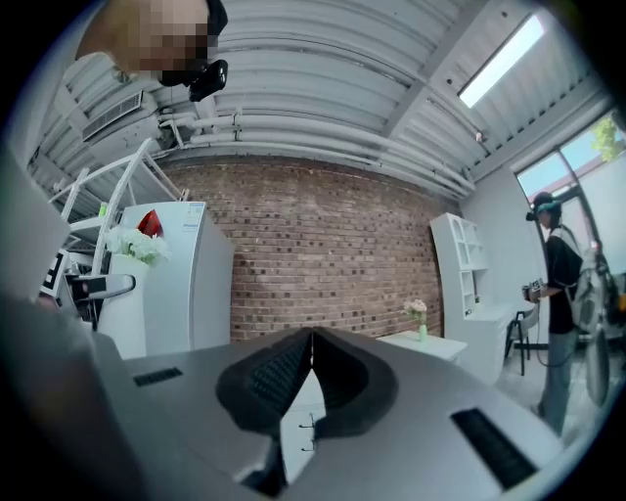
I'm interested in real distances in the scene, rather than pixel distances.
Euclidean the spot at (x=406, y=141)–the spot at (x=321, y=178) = 130 centimeters
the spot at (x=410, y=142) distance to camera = 147 centimeters
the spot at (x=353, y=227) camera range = 136 centimeters
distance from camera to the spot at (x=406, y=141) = 146 centimeters
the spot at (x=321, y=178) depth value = 145 centimeters
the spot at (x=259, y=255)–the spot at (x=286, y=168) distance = 94 centimeters
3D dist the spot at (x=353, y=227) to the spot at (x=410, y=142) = 149 centimeters
